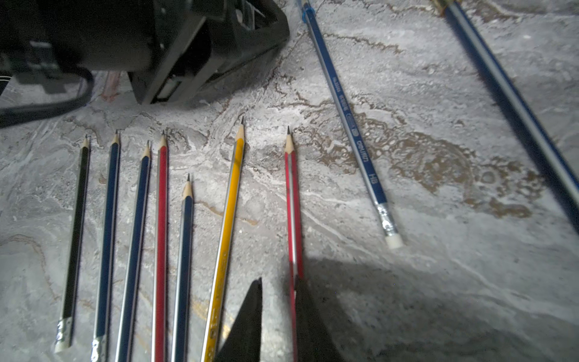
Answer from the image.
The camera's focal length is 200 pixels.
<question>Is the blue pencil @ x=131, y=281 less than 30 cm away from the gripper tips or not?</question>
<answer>Yes</answer>
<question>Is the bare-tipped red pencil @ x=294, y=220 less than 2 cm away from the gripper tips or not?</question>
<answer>No</answer>
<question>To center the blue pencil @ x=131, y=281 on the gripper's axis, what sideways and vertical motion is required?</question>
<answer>Left 10.7 cm, down 3.9 cm</answer>
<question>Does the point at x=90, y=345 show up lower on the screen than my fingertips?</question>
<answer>Yes</answer>
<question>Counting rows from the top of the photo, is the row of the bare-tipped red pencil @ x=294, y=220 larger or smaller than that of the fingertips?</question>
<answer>Smaller</answer>
